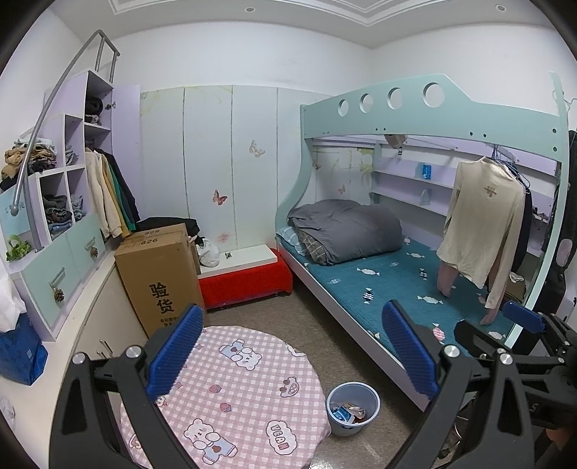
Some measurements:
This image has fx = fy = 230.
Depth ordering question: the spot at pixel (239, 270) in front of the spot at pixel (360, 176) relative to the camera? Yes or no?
Yes.
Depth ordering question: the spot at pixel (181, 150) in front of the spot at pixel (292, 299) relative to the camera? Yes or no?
Yes.
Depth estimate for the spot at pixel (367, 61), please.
~186cm.
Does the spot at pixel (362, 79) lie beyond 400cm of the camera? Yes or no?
No.
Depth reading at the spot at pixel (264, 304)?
~187cm.
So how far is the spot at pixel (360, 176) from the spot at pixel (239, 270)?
~159cm.
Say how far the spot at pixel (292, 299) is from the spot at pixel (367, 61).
~268cm.
